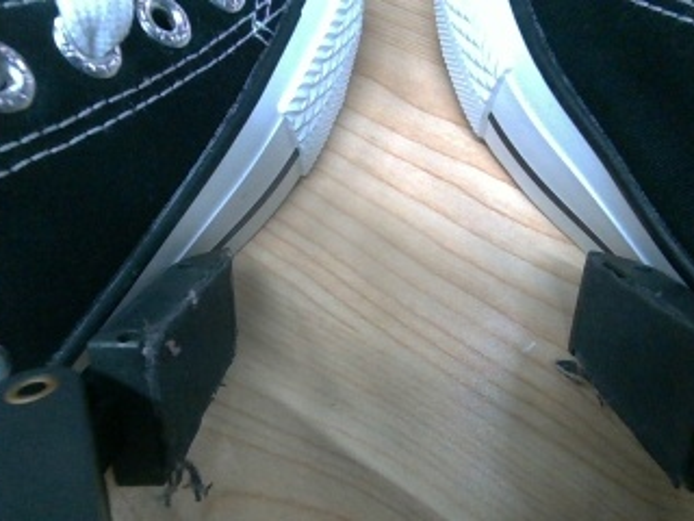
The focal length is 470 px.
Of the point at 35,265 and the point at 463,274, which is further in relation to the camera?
the point at 463,274

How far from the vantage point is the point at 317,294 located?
112 millimetres

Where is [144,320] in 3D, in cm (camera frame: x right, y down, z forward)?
(-2.8, 0.8, 6.6)

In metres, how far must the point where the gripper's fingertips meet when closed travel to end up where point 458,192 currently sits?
0.03

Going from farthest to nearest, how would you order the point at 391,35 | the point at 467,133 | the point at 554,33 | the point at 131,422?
the point at 391,35 > the point at 467,133 > the point at 554,33 > the point at 131,422

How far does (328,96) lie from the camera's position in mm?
101

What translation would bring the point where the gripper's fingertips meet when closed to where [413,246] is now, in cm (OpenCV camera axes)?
(0.5, -1.0, 0.4)

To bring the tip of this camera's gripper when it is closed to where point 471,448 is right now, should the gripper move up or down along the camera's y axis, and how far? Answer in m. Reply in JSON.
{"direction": "down", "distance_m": 0.032}

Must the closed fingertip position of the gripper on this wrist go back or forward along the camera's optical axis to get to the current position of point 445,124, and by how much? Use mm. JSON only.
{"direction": "forward", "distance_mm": 21}

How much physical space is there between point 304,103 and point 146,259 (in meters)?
0.05

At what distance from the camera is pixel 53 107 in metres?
0.07

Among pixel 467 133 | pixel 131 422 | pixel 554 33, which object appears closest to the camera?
pixel 131 422

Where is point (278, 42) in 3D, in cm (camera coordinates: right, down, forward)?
(-1.4, -4.5, 9.8)

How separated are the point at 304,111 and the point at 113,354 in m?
0.07

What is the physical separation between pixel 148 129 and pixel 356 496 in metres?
0.08

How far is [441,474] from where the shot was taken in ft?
0.31

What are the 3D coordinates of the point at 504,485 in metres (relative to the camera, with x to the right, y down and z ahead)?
(0.032, 0.045, 0.094)

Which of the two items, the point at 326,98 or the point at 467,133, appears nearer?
the point at 326,98

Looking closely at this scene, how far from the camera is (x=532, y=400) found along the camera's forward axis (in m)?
0.10

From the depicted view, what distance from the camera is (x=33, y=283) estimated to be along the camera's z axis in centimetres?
7.0

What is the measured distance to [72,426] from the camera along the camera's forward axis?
0.169 ft

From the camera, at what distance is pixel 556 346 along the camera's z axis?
104 mm

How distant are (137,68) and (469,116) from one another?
3.24 inches

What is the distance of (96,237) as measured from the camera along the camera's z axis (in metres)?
0.08

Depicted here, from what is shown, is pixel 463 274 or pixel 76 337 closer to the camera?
pixel 76 337

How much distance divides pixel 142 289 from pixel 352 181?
0.06 m

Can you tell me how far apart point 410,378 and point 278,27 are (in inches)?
3.15
